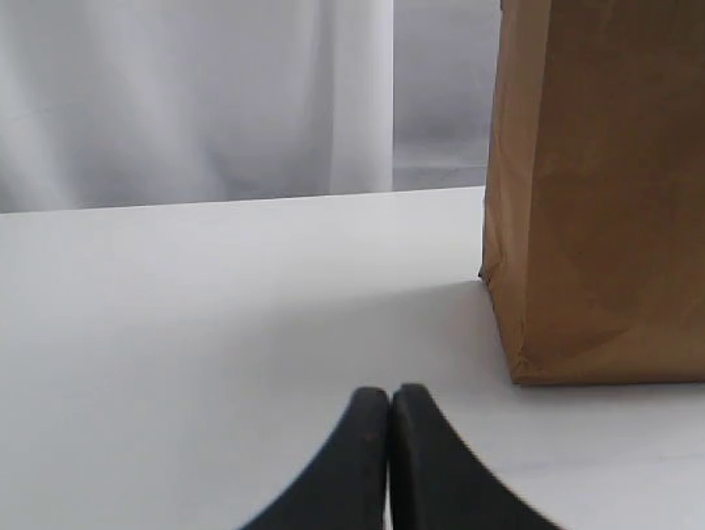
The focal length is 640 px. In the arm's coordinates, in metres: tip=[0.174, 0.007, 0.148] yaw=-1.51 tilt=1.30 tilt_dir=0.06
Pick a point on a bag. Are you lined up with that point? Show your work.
Bag: at (649, 197)
Spot straight below the gripper: below the picture
Gap right in the picture ~ 0.133 m
Gap up in the picture ~ 0.215 m
Picture right, in the arm's axes = (cos(yaw), sin(yaw)) = (cos(-1.51), sin(-1.51)) = (0.061, -0.998)
Picture up, in the arm's axes = (-sin(yaw), cos(yaw)) = (0.998, 0.061)
Move = gap right * picture right + gap up * picture up = 0.133 * (0.061, -0.998) + 0.215 * (0.998, 0.061) = (0.223, -0.120) m
New position = tip + move = (0.174, 0.007) + (0.223, -0.120) = (0.397, -0.113) m
Distance to move = sqrt(0.223**2 + (-0.120)**2) = 0.253 m
Lined up (within 0.02 m)? 0.253 >= 0.02, so no
